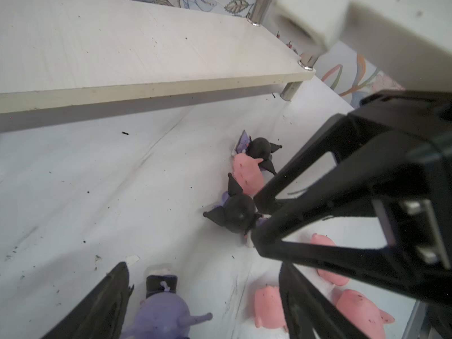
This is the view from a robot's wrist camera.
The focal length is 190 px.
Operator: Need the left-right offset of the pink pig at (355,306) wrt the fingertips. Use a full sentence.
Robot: The TCP must translate sideways to align with the pink pig at (355,306), by 13.3cm right.
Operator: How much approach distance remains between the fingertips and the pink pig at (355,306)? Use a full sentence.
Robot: The along-axis distance from the fingertips to the pink pig at (355,306) works out to 3.4cm.
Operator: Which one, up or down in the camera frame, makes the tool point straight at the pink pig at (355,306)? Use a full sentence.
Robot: From the wrist cam's viewpoint, getting the tool on the pink pig at (355,306) means going down.
